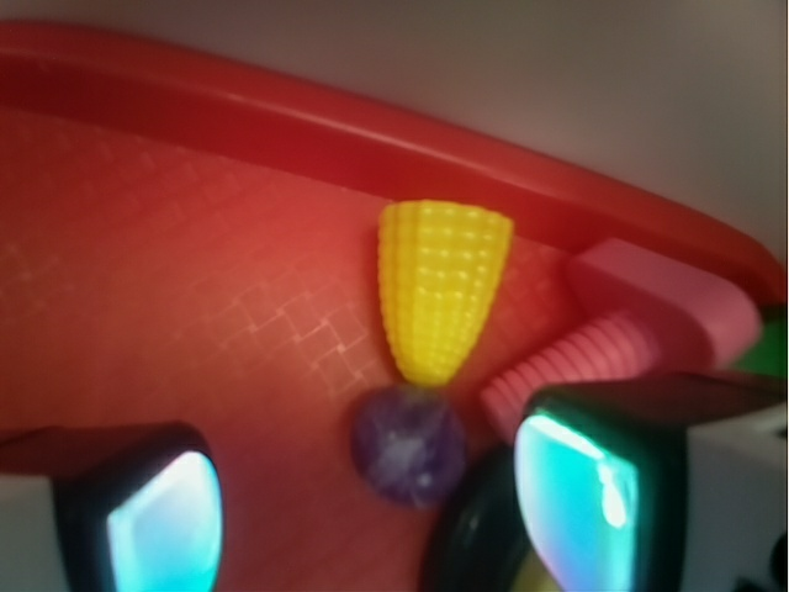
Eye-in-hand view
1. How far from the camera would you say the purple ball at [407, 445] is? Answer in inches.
~3.3in
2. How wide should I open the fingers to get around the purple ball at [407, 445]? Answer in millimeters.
~25mm
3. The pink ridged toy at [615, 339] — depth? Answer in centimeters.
~9.6cm
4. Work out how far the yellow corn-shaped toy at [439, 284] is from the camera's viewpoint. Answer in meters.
~0.091m
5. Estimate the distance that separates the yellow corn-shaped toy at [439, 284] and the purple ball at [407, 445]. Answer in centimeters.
~3.5cm
